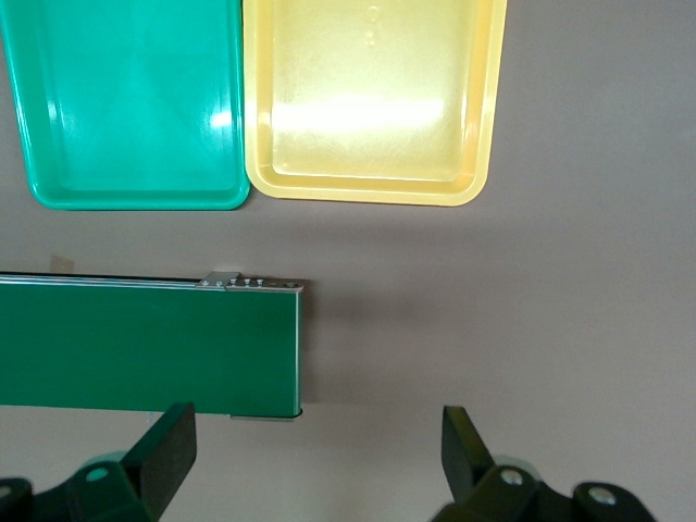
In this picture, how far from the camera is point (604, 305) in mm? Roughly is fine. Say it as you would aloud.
five hundred seventeen millimetres
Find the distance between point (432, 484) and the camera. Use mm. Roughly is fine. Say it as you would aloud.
five hundred eighty-three millimetres
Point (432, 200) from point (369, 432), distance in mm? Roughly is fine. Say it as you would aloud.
three hundred twenty millimetres
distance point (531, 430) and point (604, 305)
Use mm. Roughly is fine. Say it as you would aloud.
one hundred ninety-one millimetres
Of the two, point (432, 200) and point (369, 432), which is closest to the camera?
point (432, 200)
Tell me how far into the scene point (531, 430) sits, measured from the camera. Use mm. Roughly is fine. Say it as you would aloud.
five hundred sixty millimetres
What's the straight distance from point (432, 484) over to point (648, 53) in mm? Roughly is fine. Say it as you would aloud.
five hundred eighty-nine millimetres
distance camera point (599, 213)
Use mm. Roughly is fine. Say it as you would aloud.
four hundred ninety-one millimetres
